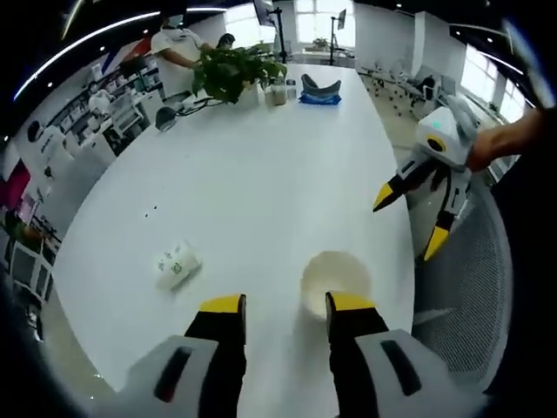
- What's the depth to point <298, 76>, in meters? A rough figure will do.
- Around 1.07 meters.
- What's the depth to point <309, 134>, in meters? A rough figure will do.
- Around 0.53 meters.
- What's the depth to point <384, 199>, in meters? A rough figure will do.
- Around 0.25 meters.
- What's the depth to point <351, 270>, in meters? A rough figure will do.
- Around 0.18 meters.
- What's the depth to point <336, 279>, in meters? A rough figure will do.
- Around 0.19 meters.
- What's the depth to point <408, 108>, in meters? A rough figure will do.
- Around 2.58 meters.
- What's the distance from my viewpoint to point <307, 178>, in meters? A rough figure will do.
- Estimated at 0.41 meters.
